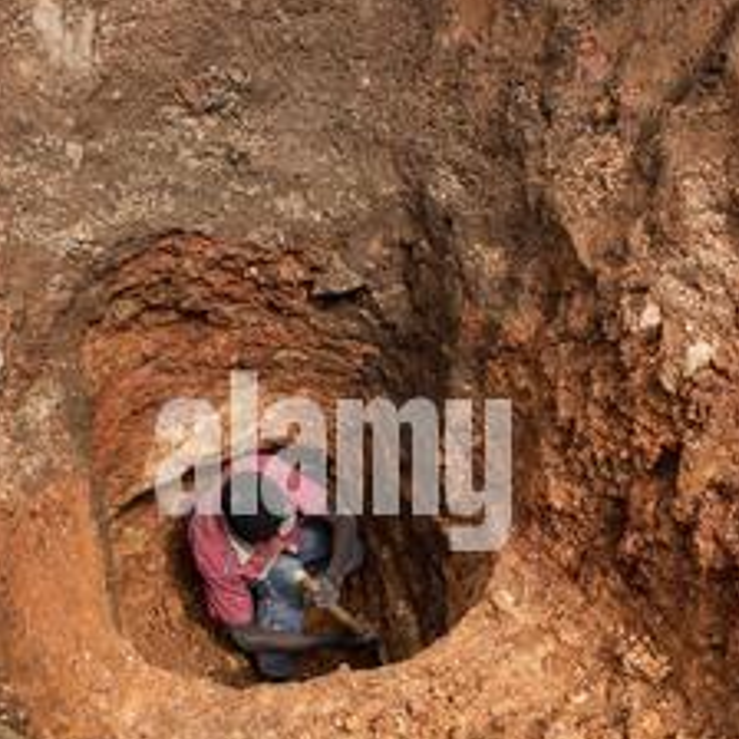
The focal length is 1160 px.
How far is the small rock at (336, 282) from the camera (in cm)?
479.7
